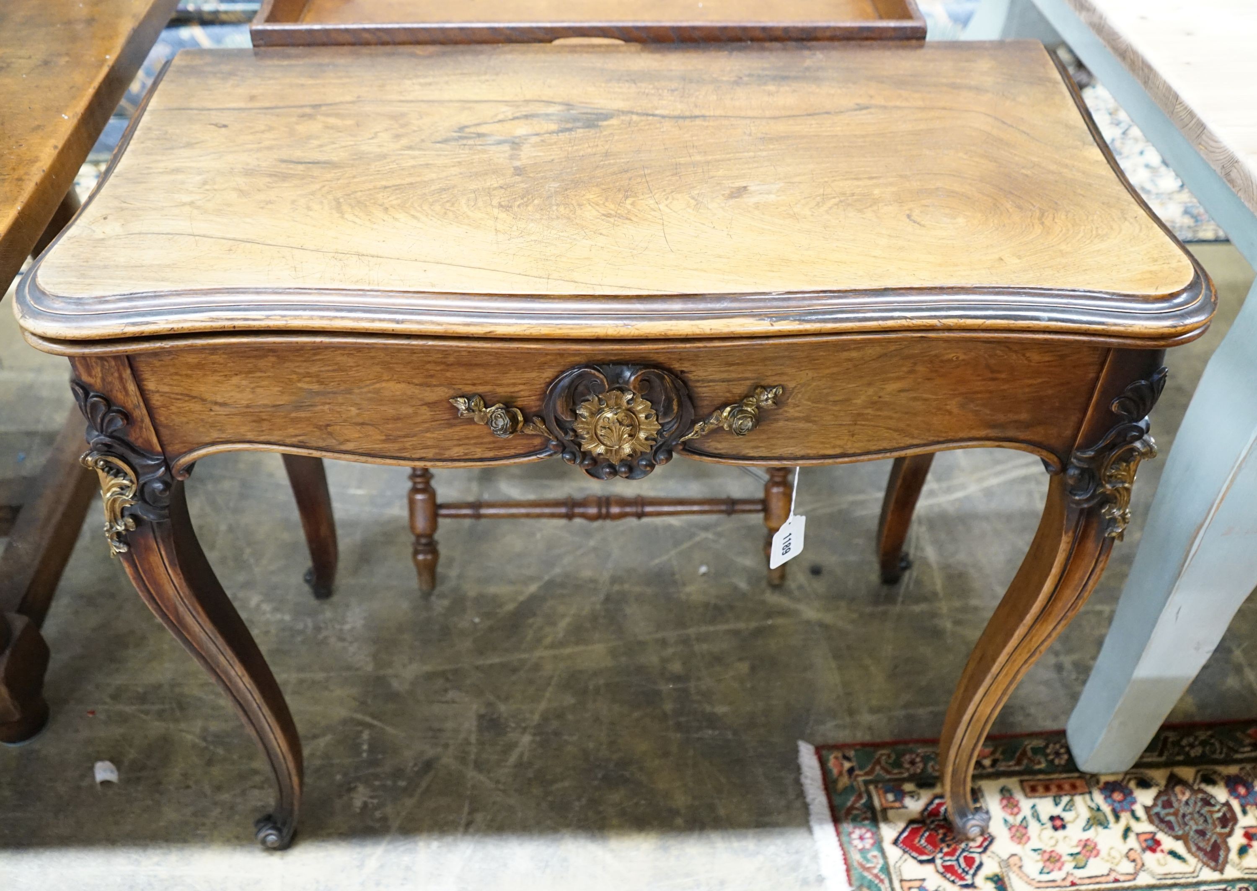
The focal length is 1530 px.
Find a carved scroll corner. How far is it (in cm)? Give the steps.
Pixel: (122, 469)
Edge pixels: (78, 381), (128, 549)
Apparent size = sqrt((128 - 78)^2 + (549 - 381)^2) = 175 px
Physical size ≈ 13.6 cm
Distance from the camera = focal length * physical size / apparent size = 1530 * 13.6 / 175 = 118.9 cm
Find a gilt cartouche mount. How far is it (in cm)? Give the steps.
Pixel: (619, 417)
Edge pixels: (460, 415), (774, 405)
Apparent size = sqrt((774 - 460)^2 + (415 - 405)^2) = 314 px
Physical size ≈ 23.9 cm
Distance from the camera = focal length * physical size / apparent size = 1530 * 23.9 / 314 = 116.5 cm
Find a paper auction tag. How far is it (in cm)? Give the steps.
Pixel: (788, 534)
Edge pixels: (774, 568), (798, 469)
Apparent size = sqrt((798 - 774)^2 + (568 - 469)^2) = 102 px
Physical size ≈ 9.2 cm
Distance from the camera = focal length * physical size / apparent size = 1530 * 9.2 / 102 = 138.0 cm
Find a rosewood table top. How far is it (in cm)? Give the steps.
Pixel: (615, 298)
Edge pixels: (25, 298), (1213, 298)
Apparent size = 1213 - 25 = 1188 px
Physical size ≈ 91.3 cm
Distance from the camera = focal length * physical size / apparent size = 1530 * 91.3 / 1188 = 117.6 cm
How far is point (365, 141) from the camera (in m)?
1.269
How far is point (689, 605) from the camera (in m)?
1.839
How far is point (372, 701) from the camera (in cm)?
171.6
